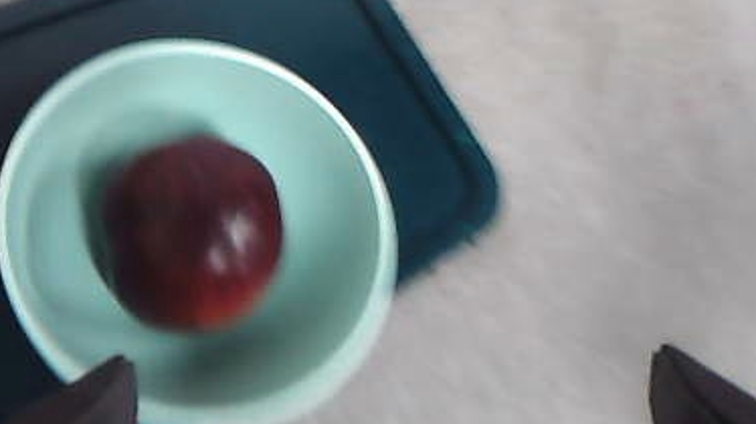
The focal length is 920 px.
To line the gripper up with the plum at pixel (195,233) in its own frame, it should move 64 millimetres to the left and 51 millimetres down.
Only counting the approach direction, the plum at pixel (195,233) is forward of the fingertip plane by 153 millimetres.
